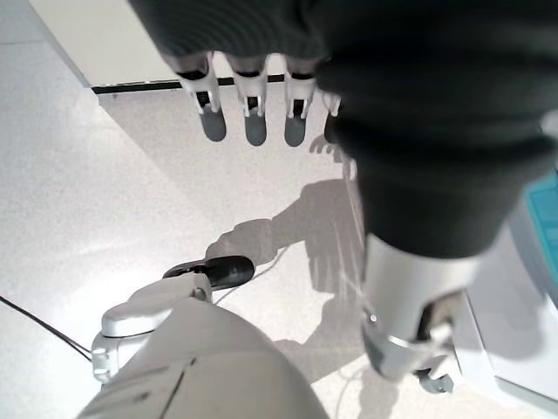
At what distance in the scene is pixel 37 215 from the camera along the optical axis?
57.3cm

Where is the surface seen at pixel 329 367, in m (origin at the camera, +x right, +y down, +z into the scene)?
(0.118, 0.297, 0.585)

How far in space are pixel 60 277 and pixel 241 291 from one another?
1.219ft

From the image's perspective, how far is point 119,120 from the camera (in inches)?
24.90

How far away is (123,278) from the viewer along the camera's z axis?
1.872 ft

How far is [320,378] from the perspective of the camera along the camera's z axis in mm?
578

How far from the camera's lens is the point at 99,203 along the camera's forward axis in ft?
1.940

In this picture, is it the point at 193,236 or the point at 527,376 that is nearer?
the point at 527,376

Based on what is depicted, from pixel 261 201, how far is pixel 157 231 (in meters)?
0.245

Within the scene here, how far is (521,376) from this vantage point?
16.81 inches

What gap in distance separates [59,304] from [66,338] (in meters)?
0.071

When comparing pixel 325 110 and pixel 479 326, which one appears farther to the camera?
pixel 325 110

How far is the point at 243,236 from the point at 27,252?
44.3 cm

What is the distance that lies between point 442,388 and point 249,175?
2.011ft

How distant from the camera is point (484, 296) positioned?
46.6cm

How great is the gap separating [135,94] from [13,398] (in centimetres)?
67.4

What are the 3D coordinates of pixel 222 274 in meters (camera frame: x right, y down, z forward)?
(-0.107, 0.091, 0.549)

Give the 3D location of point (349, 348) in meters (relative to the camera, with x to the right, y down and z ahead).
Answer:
(0.166, 0.263, 0.599)

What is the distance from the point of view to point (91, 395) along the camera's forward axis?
515 millimetres

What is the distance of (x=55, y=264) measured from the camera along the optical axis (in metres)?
0.560

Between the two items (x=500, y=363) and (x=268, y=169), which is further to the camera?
(x=268, y=169)
